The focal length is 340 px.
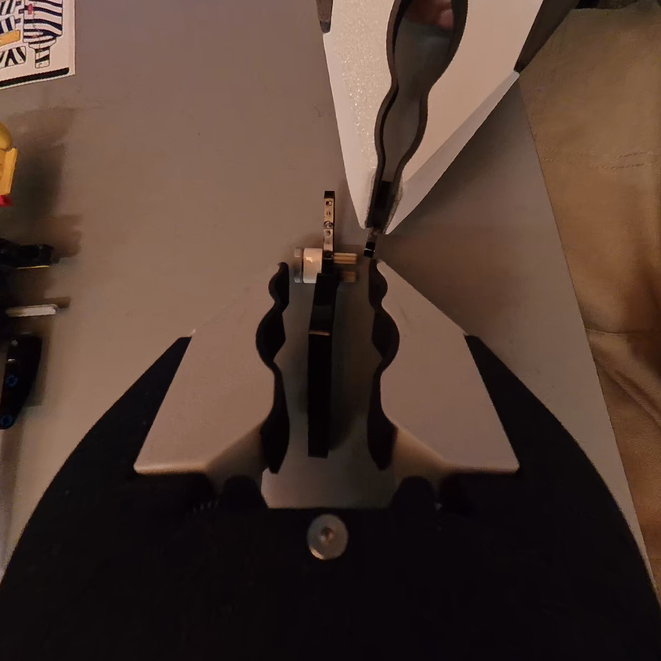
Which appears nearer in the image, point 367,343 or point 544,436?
point 544,436

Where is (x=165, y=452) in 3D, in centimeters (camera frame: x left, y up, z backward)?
(3.2, -2.3, -6.8)

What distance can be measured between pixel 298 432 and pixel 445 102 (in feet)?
0.435

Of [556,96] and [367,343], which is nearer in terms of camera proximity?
[367,343]

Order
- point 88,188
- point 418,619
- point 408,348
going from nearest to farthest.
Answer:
point 418,619 → point 408,348 → point 88,188

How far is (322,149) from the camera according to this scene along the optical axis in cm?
16.2

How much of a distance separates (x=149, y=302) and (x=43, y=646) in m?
0.136

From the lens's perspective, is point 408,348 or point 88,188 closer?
point 408,348

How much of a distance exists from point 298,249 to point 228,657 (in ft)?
0.412

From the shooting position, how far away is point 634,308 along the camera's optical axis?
0.189 meters

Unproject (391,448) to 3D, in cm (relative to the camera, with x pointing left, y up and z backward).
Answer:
(-1.3, -2.5, -7.5)

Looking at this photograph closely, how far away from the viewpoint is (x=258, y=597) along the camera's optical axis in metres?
0.047

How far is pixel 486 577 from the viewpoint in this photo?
0.049 m

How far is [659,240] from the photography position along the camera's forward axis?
178 mm

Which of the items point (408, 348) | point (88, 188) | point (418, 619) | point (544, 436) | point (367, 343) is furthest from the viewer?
point (88, 188)

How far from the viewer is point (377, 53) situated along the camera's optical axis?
9.9 cm

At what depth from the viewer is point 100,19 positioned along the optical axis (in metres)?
0.187

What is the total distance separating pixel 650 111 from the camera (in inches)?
7.08

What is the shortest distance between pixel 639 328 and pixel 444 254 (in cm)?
13.6

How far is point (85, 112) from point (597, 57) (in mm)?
294

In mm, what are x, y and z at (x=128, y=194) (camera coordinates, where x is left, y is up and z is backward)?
(102, 70, -168)

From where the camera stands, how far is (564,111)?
186 millimetres

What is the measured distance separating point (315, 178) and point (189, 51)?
109mm
